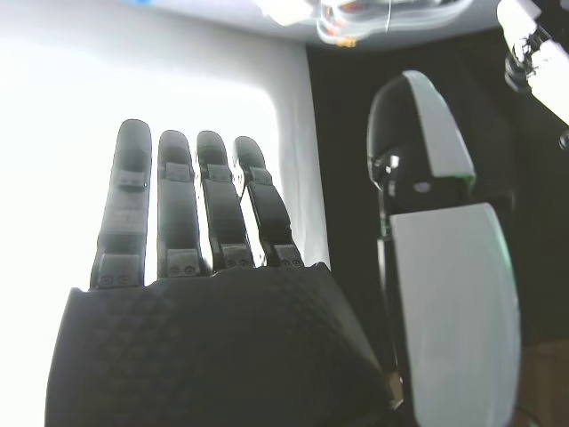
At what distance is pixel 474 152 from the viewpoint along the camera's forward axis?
0.729 metres

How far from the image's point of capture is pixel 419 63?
2.118 feet
